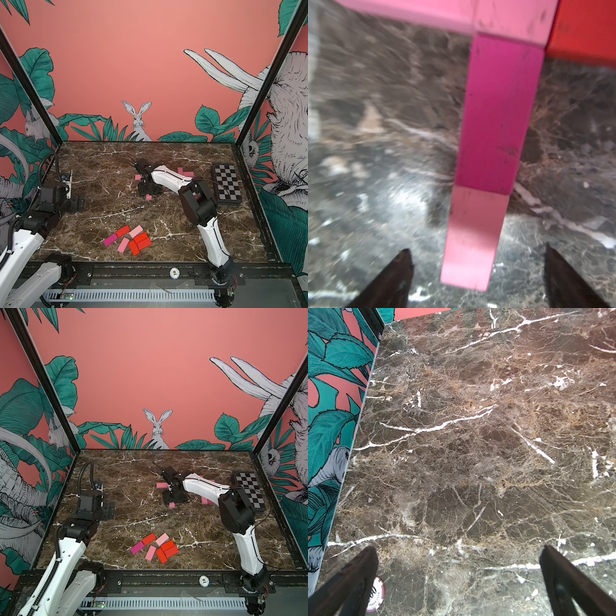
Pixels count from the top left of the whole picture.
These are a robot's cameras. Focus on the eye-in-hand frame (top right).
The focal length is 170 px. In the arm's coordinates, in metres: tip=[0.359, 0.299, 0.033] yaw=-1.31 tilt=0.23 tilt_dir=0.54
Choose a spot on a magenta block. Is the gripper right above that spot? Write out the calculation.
Magenta block: pixel (496, 114)
Spot straight below the gripper: (477, 256)
Error right in the picture ≈ 0.008 m
Error up in the picture ≈ 0.071 m
Picture right, in the arm's axes = (cos(yaw), sin(yaw)) = (cos(-1.31), sin(-1.31)) = (0.258, -0.966)
Picture up, in the arm's axes = (-sin(yaw), cos(yaw)) = (0.966, 0.258)
Move = error right × picture right + error up × picture up = 0.008 × (0.258, -0.966) + 0.071 × (0.966, 0.258) = (0.071, 0.011) m
Target = tip + move = (0.359, 0.299) + (0.071, 0.011) = (0.430, 0.310) m
Distance to move = √(0.071² + 0.011²) = 0.072 m
Lined up (within 0.02 m)? 0.072 ≥ 0.02, so no
